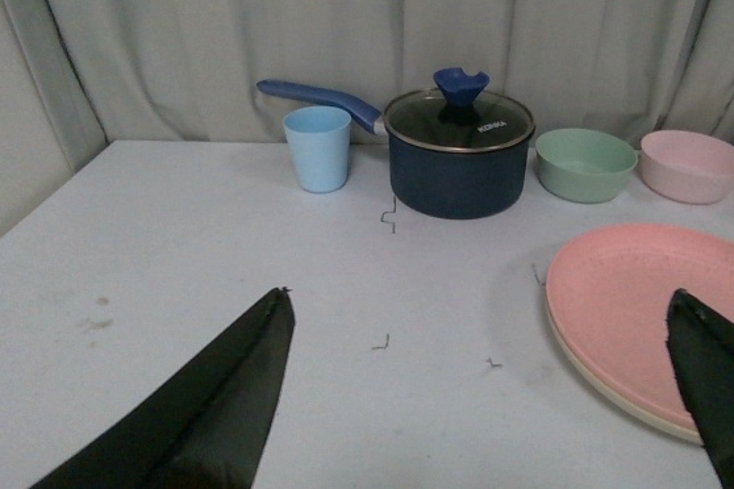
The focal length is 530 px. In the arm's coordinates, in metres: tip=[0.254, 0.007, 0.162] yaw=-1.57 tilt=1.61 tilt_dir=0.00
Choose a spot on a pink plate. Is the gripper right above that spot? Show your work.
Pink plate: at (612, 280)
Spot straight below the gripper: below the picture
Offset right in the picture ≈ 0.179 m
Offset up in the picture ≈ 0.304 m
Picture right, in the arm's axes = (cos(yaw), sin(yaw)) = (cos(-1.57), sin(-1.57)) = (0.001, -1.000)
Picture up, in the arm's axes = (-sin(yaw), cos(yaw)) = (1.000, 0.001)
Move = offset right * picture right + offset up * picture up = 0.179 * (0.001, -1.000) + 0.304 * (1.000, 0.001) = (0.304, -0.179) m
Target = tip + move = (0.254, 0.007) + (0.304, -0.179) = (0.558, -0.172) m
Length of the move = sqrt(0.304^2 + (-0.179)^2) = 0.353 m
Lined up (within 0.02 m)? 0.353 >= 0.02, so no
